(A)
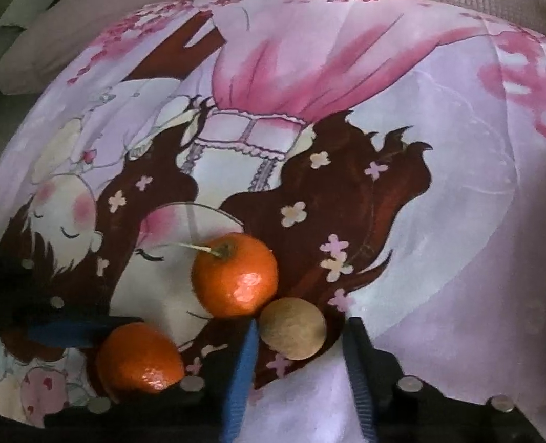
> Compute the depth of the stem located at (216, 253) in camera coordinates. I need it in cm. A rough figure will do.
about 13 centimeters
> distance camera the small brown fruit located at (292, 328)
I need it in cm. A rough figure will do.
about 11 centimeters
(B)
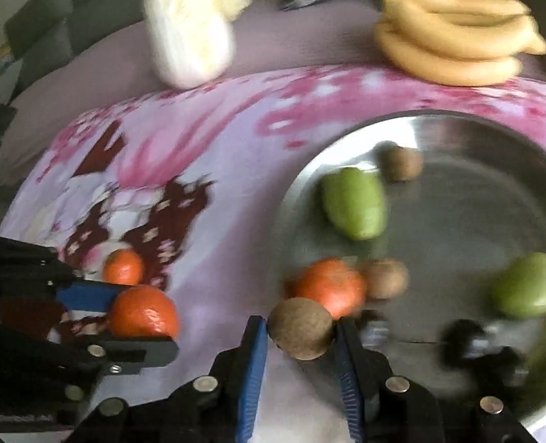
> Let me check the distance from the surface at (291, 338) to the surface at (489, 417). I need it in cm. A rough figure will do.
about 8 centimeters
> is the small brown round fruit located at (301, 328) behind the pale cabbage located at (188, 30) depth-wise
no
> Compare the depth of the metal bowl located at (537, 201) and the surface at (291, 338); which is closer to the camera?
the surface at (291, 338)
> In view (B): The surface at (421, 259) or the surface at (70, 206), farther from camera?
the surface at (70, 206)
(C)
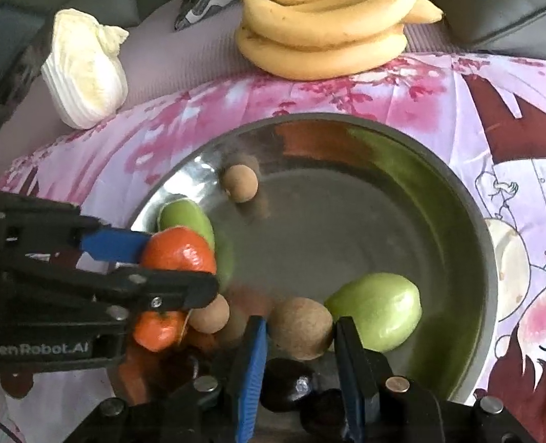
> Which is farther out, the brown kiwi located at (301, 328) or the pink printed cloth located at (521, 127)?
the pink printed cloth
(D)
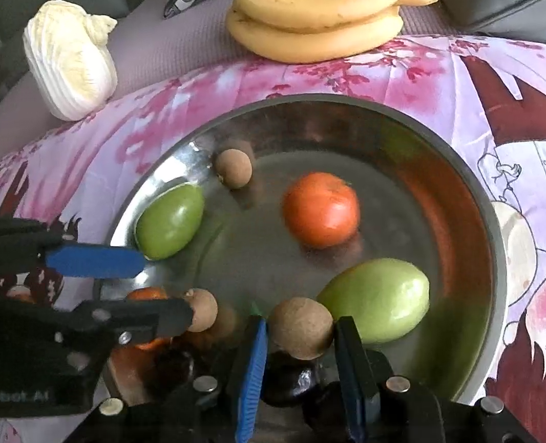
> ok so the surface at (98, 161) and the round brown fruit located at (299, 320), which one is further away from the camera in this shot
the surface at (98, 161)
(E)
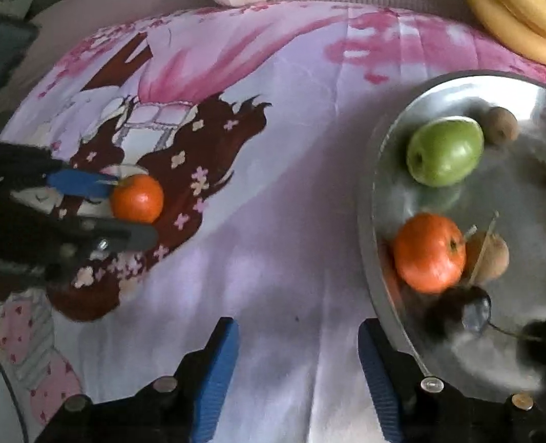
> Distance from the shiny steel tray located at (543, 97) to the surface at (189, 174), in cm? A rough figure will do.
about 27 centimeters
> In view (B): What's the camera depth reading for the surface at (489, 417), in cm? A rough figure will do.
about 5 centimeters
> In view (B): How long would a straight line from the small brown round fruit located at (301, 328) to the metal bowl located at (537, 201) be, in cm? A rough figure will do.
about 21 centimeters
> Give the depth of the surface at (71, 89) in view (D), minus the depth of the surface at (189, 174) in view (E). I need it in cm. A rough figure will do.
12 centimeters
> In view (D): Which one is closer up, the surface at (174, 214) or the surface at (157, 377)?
the surface at (157, 377)
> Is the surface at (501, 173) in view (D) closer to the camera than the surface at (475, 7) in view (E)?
yes
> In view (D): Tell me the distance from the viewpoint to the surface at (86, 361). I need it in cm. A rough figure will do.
about 8 centimeters
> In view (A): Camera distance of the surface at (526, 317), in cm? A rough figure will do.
about 10 centimeters
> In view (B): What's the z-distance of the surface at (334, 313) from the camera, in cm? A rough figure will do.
about 17 centimeters
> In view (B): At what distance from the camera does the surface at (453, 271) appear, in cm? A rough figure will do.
about 18 centimeters
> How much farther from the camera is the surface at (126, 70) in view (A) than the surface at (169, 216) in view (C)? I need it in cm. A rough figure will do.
5 centimeters
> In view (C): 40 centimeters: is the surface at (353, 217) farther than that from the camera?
no
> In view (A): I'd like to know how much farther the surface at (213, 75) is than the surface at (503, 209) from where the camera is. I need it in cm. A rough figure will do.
about 9 centimeters
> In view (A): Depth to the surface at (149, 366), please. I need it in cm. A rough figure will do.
about 11 centimeters
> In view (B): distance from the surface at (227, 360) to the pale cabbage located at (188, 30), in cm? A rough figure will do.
about 39 centimeters
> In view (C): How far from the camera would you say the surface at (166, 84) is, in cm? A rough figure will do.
about 40 centimeters
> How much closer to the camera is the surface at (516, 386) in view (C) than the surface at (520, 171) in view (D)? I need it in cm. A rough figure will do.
5 centimeters
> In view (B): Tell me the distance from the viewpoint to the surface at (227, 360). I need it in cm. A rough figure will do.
about 10 centimeters
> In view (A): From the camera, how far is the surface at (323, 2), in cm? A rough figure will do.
about 23 centimeters
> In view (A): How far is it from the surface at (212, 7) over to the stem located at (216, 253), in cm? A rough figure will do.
about 29 centimeters
